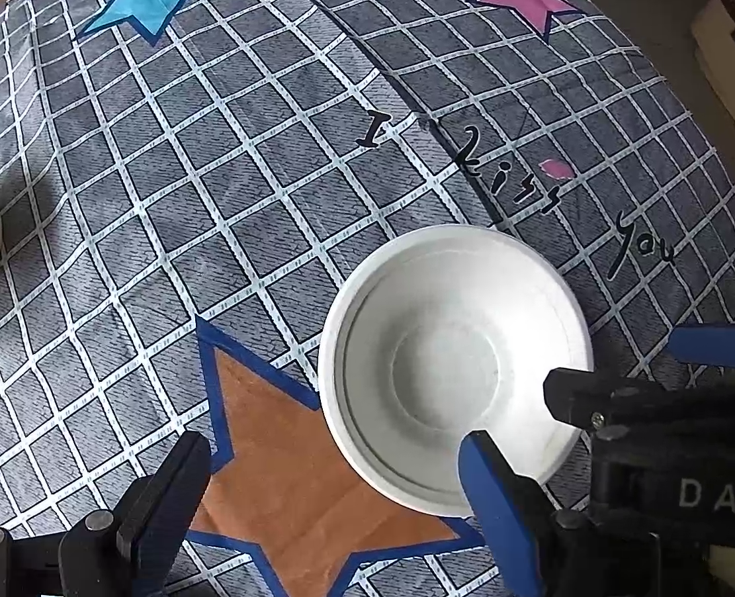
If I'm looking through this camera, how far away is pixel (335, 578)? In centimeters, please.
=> 19.3 cm.
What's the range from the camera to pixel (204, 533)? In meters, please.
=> 0.191 m.
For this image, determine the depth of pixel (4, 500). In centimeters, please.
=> 17.2 cm.
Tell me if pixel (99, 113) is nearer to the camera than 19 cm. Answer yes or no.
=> No.
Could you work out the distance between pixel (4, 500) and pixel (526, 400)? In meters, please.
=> 0.356 m.
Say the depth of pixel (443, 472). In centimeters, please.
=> 19.4 cm.
